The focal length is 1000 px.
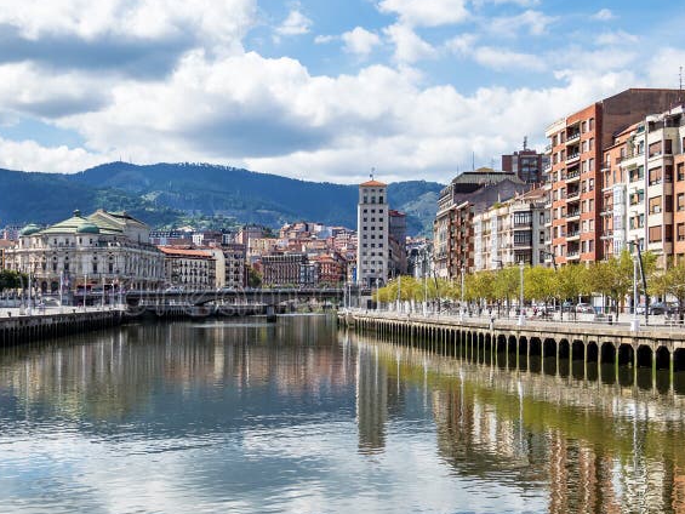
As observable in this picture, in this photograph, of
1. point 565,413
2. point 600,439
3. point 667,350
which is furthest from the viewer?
point 667,350

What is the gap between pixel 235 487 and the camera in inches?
1288

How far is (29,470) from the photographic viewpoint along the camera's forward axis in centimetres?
3544

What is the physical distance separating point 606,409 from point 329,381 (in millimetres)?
25823

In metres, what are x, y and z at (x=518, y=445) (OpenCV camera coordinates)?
(7.23, 7.77, 41.32)

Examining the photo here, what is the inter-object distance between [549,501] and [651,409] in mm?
23681

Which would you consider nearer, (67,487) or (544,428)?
(67,487)

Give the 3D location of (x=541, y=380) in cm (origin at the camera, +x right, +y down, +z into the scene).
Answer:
(1387, 861, 7027)

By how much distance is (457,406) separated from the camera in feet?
183

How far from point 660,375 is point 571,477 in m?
36.4

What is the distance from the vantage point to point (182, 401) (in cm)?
5853

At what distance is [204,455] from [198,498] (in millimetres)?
7770

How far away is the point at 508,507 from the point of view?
30.1 m

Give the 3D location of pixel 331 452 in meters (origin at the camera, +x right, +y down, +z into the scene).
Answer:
(-0.44, 7.85, 39.93)

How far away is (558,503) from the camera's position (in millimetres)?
30675

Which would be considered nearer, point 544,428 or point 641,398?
point 544,428

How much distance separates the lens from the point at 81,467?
118 ft

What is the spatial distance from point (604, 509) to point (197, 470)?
554 inches

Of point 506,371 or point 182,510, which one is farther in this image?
point 506,371

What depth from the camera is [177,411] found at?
53.5 meters

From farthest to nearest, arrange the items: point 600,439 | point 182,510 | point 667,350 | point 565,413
point 667,350
point 565,413
point 600,439
point 182,510

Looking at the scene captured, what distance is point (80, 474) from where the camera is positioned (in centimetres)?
3478

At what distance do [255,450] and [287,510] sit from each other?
10.8 meters
